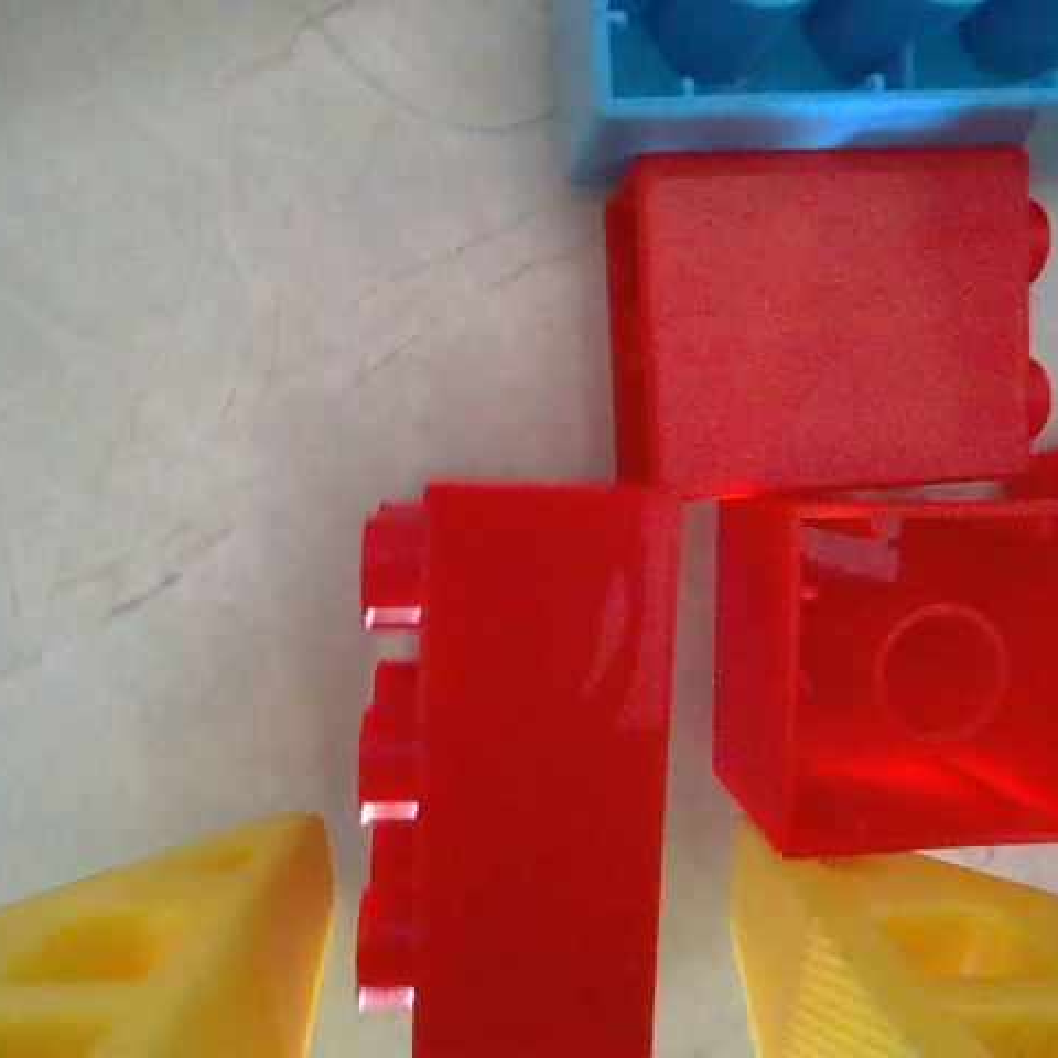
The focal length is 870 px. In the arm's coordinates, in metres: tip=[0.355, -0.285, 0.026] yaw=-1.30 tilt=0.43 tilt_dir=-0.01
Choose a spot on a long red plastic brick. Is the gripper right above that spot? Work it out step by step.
Long red plastic brick: pixel (525, 772)
Going straight down, the gripper lands at: (530, 859)
Offset right in the picture ≈ -0.004 m
Offset up in the picture ≈ 0.019 m
Picture right, in the arm's axes = (cos(yaw), sin(yaw)) = (cos(-1.30), sin(-1.30)) = (0.267, -0.964)
Picture up, in the arm's axes = (-sin(yaw), cos(yaw)) = (0.964, 0.267)
Move = offset right * picture right + offset up * picture up = -0.004 * (0.267, -0.964) + 0.019 * (0.964, 0.267) = (0.017, 0.009) m
New position = tip + move = (0.355, -0.285) + (0.017, 0.009) = (0.372, -0.276) m
Distance to move = sqrt(0.017^2 + 0.009^2) = 0.019 m
Lined up (within 0.02 m)? 0.019 < 0.02, so yes
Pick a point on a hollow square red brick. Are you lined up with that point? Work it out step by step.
Hollow square red brick: pixel (911, 673)
Going straight down, the gripper lands at: (530, 859)
Offset right in the picture ≈ 0.032 m
Offset up in the picture ≈ 0.023 m
Picture right, in the arm's axes = (cos(yaw), sin(yaw)) = (cos(-1.30), sin(-1.30)) = (0.267, -0.964)
Picture up, in the arm's axes = (-sin(yaw), cos(yaw)) = (0.964, 0.267)
Move = offset right * picture right + offset up * picture up = 0.032 * (0.267, -0.964) + 0.023 * (0.964, 0.267) = (0.031, -0.025) m
New position = tip + move = (0.355, -0.285) + (0.031, -0.025) = (0.386, -0.310) m
Distance to move = sqrt(0.031^2 + (-0.025)^2) = 0.040 m
Lined up (within 0.02 m)? 0.040 >= 0.02, so no
